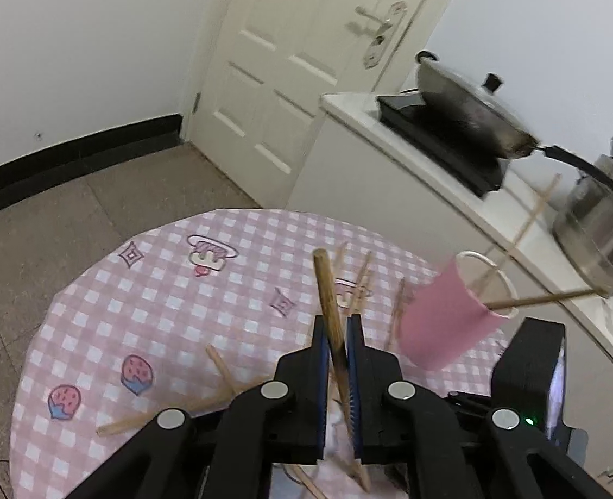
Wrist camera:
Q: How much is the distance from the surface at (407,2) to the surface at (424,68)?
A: 44.4 centimetres
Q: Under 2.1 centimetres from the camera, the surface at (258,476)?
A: No
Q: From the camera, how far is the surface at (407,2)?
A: 78.5 centimetres
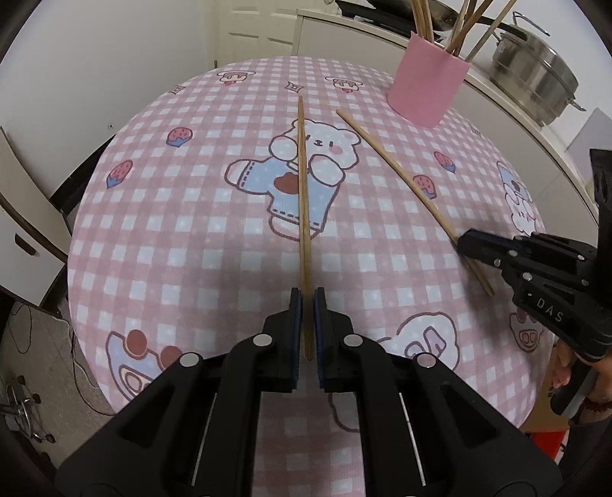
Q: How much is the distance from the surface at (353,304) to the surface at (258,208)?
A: 8.6 centimetres
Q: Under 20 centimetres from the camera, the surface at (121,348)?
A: Yes
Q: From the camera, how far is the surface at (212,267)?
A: 13.3 centimetres
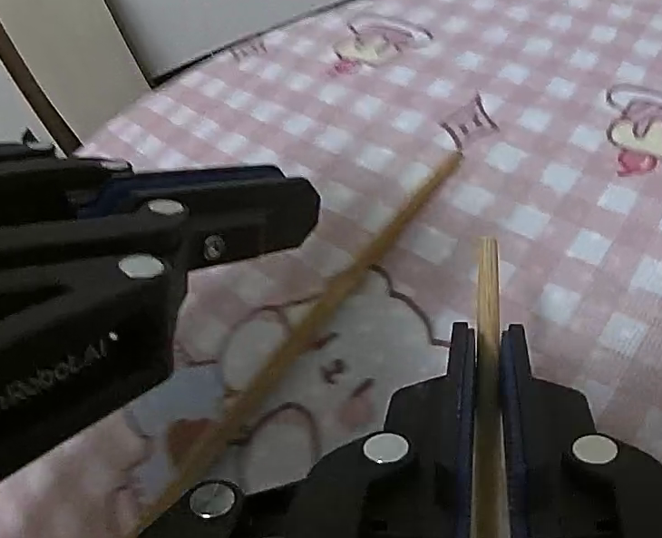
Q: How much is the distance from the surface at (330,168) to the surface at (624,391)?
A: 14.4 centimetres
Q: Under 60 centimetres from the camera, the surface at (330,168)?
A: Yes
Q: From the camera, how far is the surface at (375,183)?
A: 22.0 centimetres
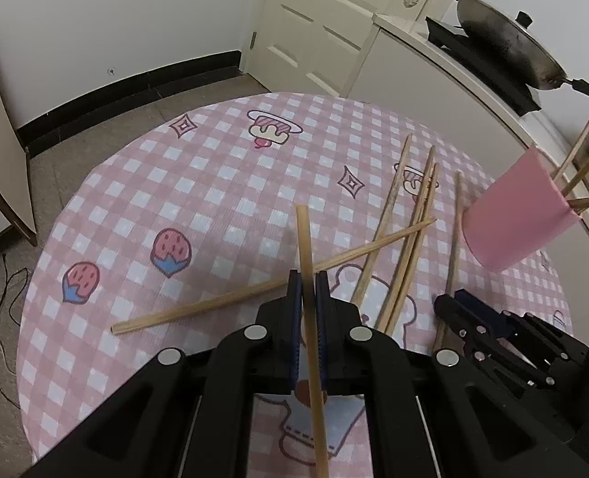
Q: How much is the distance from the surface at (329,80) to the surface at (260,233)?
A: 117.6 centimetres
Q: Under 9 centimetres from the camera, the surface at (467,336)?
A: No
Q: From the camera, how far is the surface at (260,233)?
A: 18.7 centimetres
